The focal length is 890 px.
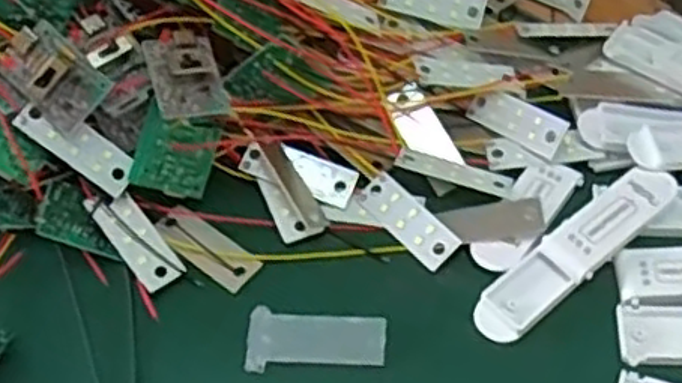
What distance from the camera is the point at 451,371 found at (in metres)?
0.31

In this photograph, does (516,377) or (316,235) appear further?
(316,235)

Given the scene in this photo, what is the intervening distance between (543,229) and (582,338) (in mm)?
43

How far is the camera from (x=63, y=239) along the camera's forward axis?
0.34 meters

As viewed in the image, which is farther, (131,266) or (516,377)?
(131,266)

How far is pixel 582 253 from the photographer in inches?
12.44

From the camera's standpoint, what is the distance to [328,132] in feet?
1.19

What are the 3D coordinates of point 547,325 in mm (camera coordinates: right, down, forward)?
(72, 47, 311)

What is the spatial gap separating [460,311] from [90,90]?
0.15 metres

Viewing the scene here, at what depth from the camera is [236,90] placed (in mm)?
349

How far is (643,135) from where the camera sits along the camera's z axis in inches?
13.25

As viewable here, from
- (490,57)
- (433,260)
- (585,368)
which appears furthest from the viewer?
(490,57)

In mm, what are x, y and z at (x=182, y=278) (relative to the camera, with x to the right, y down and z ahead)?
(-59, 32, 338)

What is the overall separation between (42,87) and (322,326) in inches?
5.16

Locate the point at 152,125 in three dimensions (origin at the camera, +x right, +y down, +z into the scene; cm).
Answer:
(-7.1, -2.5, 34.0)

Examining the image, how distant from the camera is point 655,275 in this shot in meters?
0.31

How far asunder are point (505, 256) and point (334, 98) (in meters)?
0.09

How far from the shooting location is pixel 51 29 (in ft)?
1.08

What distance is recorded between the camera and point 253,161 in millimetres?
355

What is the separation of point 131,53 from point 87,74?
0.02 meters

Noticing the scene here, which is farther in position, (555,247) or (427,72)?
(427,72)

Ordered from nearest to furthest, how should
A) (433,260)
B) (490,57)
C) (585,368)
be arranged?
1. (585,368)
2. (433,260)
3. (490,57)

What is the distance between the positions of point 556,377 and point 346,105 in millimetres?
133
